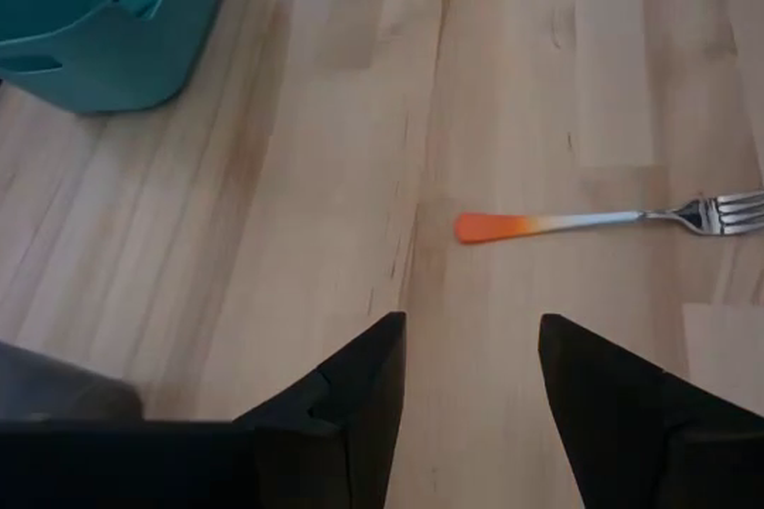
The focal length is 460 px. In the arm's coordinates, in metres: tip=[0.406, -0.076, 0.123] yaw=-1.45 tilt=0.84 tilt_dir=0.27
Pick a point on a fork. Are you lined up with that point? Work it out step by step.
Fork: pixel (729, 214)
Spot straight below the gripper: (504, 416)
Error right in the picture ≈ 0.121 m
Error up in the picture ≈ 0.093 m
Picture right, in the arm's axes = (cos(yaw), sin(yaw)) = (cos(-1.45), sin(-1.45)) = (0.121, -0.993)
Picture up, in the arm's axes = (-sin(yaw), cos(yaw)) = (0.993, 0.121)
Move = error right × picture right + error up × picture up = 0.121 × (0.121, -0.993) + 0.093 × (0.993, 0.121) = (0.107, -0.109) m
Goal = tip + move = (0.406, -0.076) + (0.107, -0.109) = (0.513, -0.185) m
Length of the move = √(0.107² + (-0.109)²) = 0.153 m
Lined up (within 0.02 m)? 0.153 ≥ 0.02, so no
